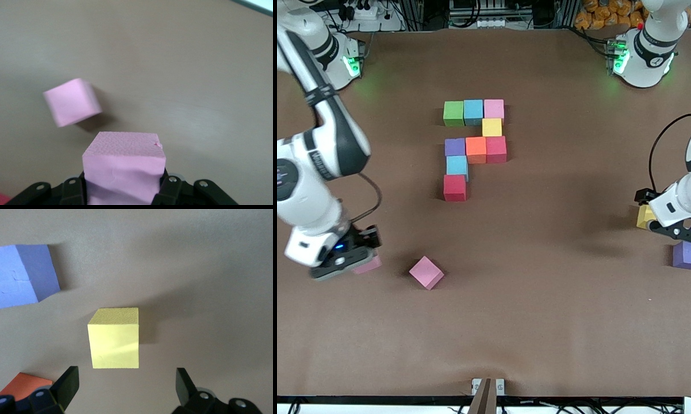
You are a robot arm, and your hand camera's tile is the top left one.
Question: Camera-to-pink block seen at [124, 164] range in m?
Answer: 0.120m

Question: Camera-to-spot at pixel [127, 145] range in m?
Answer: 0.141m

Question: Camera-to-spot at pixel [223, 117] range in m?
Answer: 0.323m

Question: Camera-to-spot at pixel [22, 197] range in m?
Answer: 0.096m

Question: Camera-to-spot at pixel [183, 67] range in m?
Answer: 0.327m

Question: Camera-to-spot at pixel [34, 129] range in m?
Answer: 0.321m

